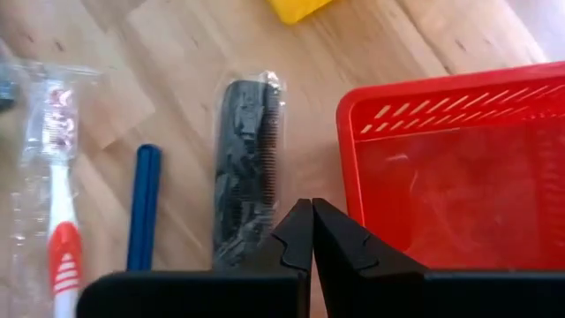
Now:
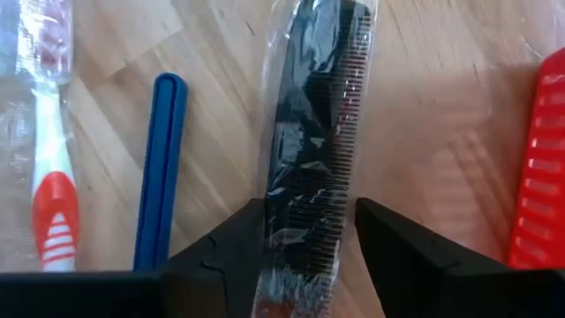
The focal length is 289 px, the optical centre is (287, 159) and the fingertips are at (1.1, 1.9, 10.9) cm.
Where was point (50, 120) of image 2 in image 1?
[62, 185]
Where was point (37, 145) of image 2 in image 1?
[52, 203]
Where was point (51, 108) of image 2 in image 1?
[63, 176]
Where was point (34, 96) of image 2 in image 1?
[51, 170]
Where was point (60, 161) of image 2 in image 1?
[68, 213]
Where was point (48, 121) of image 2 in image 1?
[61, 186]
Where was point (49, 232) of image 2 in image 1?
[60, 268]
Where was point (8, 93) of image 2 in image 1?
[34, 170]
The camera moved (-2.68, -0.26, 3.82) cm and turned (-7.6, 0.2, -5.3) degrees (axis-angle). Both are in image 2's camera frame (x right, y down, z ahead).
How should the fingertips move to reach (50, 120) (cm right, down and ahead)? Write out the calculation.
Match in image 1: (62, 185)
Lens distortion: small
Without the rotation = (62, 185) rotated by (7.6, -0.2, 5.3) degrees = (60, 126)
Disparity in x = 60 − 50 = 10 px
Pixels from centre = 60 − 287 = -227 px
Depth = (focal length × move right − pixels from centre × move ahead) / disparity = (289 × (-2.68) − (-227) × 3.82) / 10 = (-774.52 − (-867.14)) / 10 = 92.62 / 10 = 9.3 cm
Right of the camera ≈ -7.8 cm
Down from the camera ≈ -1.3 cm
From the fingertips = (right, down, depth) − fingertips = (-7.8, -1.3, 9.3) − (1.1, 1.9, 10.9) = (-8.9, -3.2, -1.6) cm
Between the fingers? no
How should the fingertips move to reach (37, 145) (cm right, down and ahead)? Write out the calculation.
Match in image 1: (52, 203)
Lens distortion: small, but the shift is too small to rely on once the turn is undone
Depth by eye ≈ 9.9 cm
Right of the camera = (x − centre x) × depth / focal length = (37 − 287) × 9.9 / 289 = -8.6 cm
Down from the camera = (y − centre y) × depth / focal length = (145 − 159) × 9.9 / 289 = -0.5 cm
From the fingertips = (right, down, depth) − fingertips = (-8.6, -0.5, 9.9) − (1.1, 1.9, 10.9) = (-9.7, -2.4, -1.0) cm
Between the fingers? no
